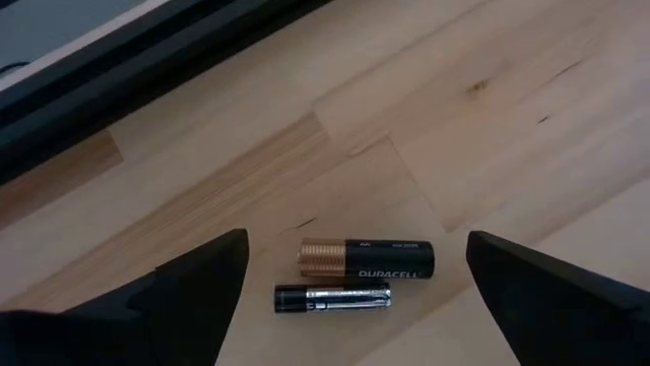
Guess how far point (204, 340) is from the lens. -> ~7.8 centimetres
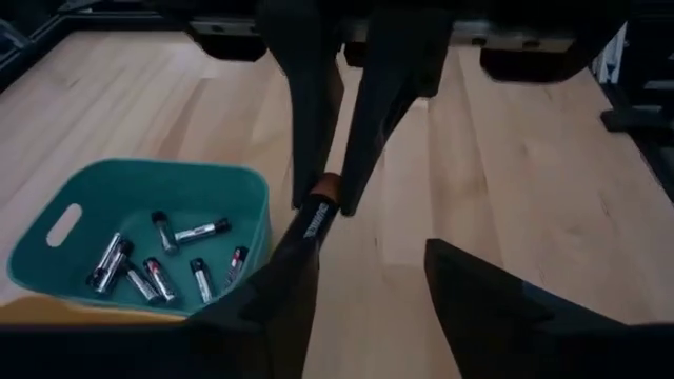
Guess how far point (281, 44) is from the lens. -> ~13.4 centimetres
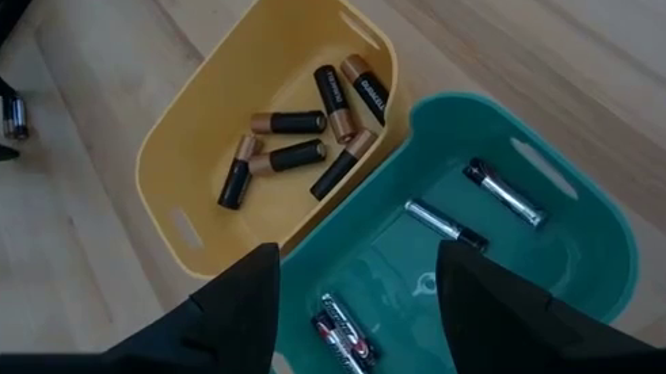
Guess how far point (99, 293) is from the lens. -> ~33.7 centimetres
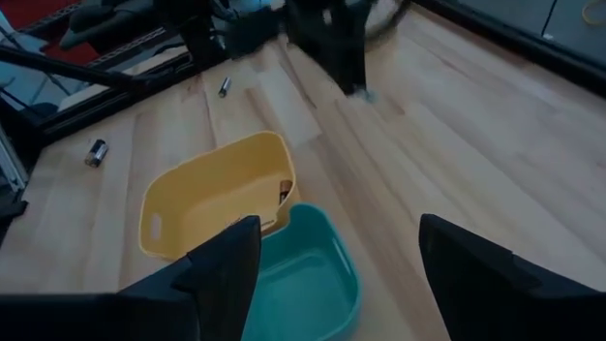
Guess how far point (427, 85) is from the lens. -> ~38.7 centimetres
